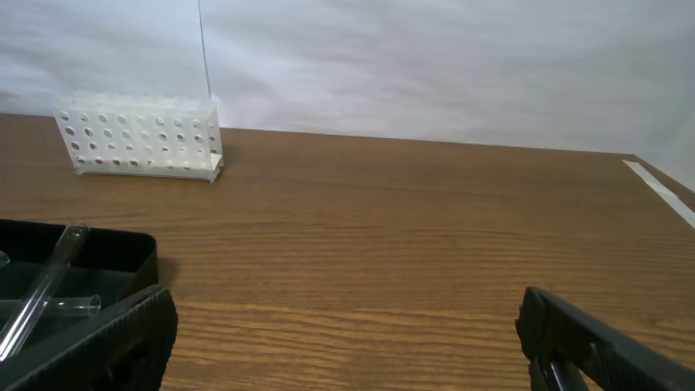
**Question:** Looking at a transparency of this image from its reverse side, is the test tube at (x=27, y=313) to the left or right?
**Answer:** right

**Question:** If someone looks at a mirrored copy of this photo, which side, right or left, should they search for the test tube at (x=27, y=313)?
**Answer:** right

